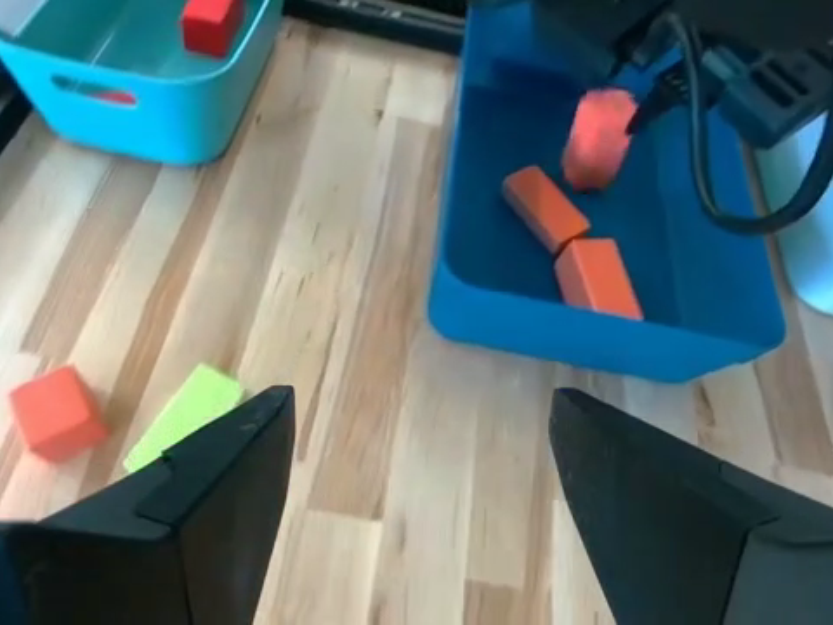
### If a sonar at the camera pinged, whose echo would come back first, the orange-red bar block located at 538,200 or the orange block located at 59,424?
the orange block

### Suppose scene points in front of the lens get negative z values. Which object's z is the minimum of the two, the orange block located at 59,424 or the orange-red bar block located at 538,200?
the orange-red bar block

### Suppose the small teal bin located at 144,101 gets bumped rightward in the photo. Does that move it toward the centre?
yes

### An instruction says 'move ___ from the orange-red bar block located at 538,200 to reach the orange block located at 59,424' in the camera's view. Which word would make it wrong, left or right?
right

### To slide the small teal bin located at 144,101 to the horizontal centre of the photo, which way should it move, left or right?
right

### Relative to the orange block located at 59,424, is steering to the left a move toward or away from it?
toward

